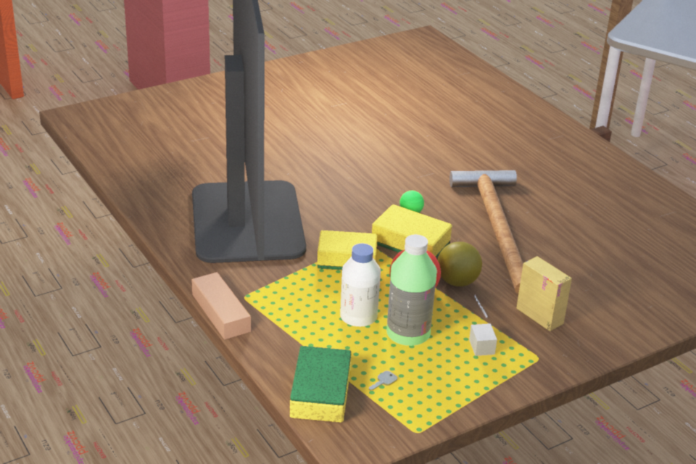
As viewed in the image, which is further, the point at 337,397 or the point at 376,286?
the point at 376,286

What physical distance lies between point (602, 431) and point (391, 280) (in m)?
1.027

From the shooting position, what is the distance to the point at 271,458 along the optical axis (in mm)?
2346

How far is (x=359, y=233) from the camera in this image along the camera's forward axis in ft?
5.934

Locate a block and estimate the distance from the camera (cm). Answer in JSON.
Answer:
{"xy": [483, 339], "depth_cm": 161.7}

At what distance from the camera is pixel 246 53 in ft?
5.441

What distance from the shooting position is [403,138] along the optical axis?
2130 mm

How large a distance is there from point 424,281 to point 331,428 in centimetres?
23.6

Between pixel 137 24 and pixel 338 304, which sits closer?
pixel 338 304

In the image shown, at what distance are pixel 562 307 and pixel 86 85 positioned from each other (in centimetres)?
232.7

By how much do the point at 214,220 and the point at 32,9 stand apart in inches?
98.94

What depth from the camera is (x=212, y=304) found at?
1650mm

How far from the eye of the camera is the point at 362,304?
1651 millimetres

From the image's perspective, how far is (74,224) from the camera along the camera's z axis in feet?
9.860

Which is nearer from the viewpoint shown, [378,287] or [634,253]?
[378,287]

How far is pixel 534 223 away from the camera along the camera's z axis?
1914mm

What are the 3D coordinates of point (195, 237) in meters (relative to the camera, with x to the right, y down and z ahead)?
(-0.236, 0.008, 1.825)

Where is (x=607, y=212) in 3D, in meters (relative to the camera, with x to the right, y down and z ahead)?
(0.431, -0.033, 1.953)
